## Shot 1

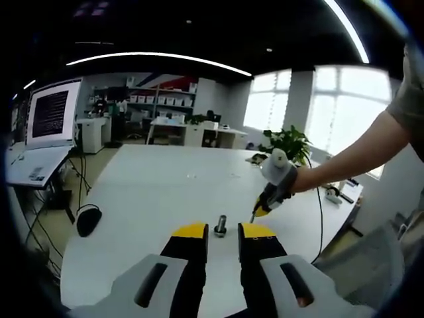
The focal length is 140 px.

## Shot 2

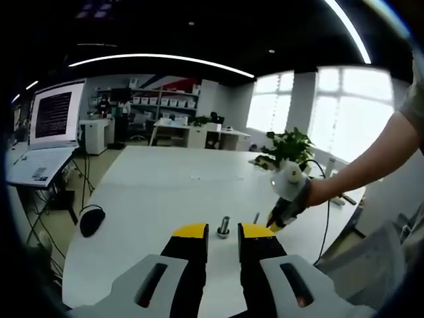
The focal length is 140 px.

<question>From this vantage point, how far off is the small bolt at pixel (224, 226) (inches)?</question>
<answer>13.6</answer>
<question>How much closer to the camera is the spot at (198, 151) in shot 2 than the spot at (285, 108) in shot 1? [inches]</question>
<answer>70.0</answer>
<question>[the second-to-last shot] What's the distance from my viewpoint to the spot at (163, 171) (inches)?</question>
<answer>26.3</answer>
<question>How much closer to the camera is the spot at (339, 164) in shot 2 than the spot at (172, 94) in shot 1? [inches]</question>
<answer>122.8</answer>
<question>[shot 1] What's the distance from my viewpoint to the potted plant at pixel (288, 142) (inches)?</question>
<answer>38.3</answer>
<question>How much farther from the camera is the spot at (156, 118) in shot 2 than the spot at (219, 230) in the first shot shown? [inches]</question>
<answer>178.9</answer>
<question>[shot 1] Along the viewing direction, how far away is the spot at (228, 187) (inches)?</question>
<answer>25.6</answer>
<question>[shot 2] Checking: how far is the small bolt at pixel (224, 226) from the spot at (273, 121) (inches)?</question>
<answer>143.4</answer>
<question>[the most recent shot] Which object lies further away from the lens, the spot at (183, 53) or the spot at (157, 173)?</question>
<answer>spot at (183, 53)</answer>
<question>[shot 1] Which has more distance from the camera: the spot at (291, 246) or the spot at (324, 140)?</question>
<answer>spot at (324, 140)</answer>
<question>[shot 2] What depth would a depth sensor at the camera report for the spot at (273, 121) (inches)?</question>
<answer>136.8</answer>
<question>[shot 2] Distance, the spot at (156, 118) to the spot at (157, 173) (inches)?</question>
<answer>201.3</answer>
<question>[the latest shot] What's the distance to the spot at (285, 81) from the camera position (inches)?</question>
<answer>118.6</answer>
